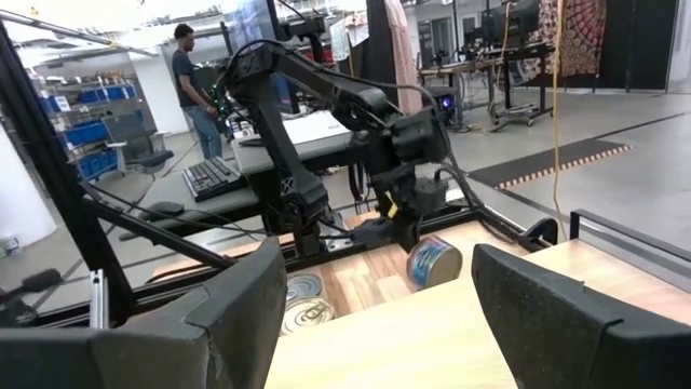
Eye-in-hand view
[request] Along the viewing direction, how far away is the spot at pixel [133, 57]? Report lengths in m. No need to be exact. Just the number.
[reply] 4.70
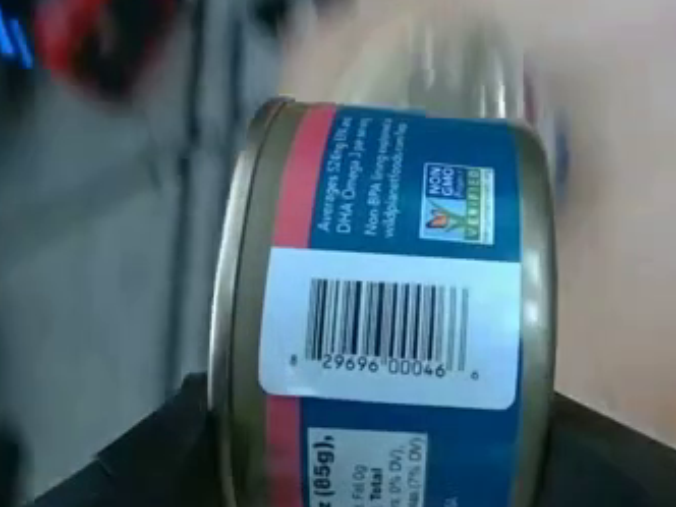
[request] Along the viewing direction, how far away is the spot at pixel [672, 74]? Report lengths in m. No need to be exact. Just the number.
[reply] 0.23
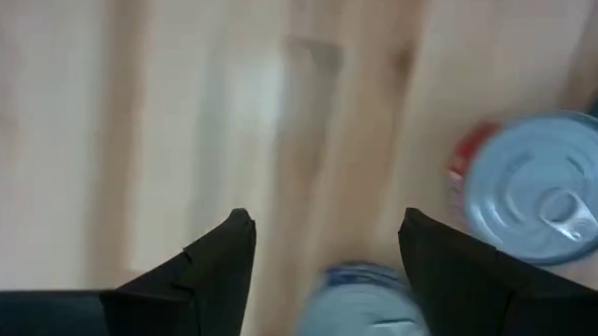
[request] Along the viewing direction, how far away is the spot at pixel [216, 292]? Report lengths in m. No need to be exact. Just the number.
[reply] 0.07
